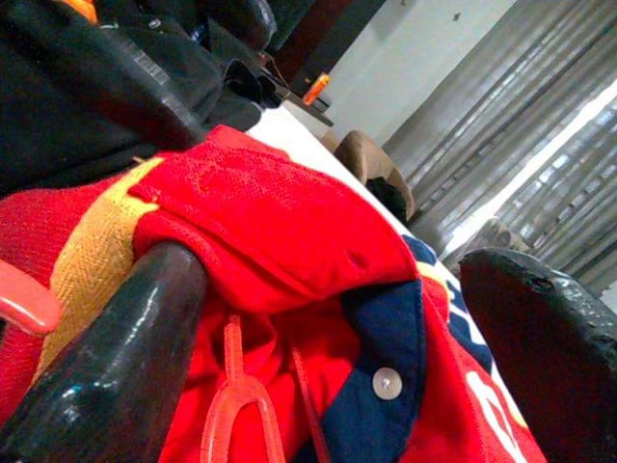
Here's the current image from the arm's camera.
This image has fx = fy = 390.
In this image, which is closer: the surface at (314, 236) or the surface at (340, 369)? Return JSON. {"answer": "surface at (314, 236)"}
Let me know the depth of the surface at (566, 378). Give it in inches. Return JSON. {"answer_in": 2.7}
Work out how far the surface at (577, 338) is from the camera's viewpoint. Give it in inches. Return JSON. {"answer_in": 2.6}
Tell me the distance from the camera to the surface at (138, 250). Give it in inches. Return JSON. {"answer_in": 3.7}
